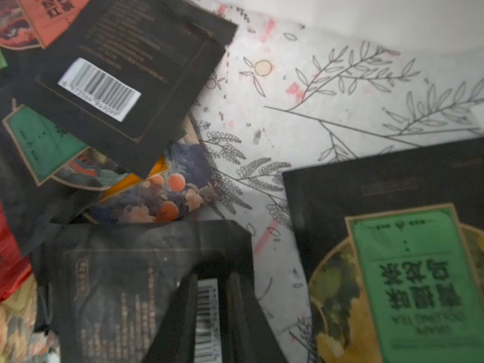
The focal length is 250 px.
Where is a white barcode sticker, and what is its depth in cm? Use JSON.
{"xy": [85, 79], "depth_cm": 11.6}
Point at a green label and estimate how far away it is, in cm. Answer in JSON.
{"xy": [430, 318], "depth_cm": 8.7}
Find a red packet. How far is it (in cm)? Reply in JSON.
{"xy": [4, 266], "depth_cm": 12.7}
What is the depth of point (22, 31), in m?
0.14
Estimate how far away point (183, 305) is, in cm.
7.7
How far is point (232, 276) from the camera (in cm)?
9.5
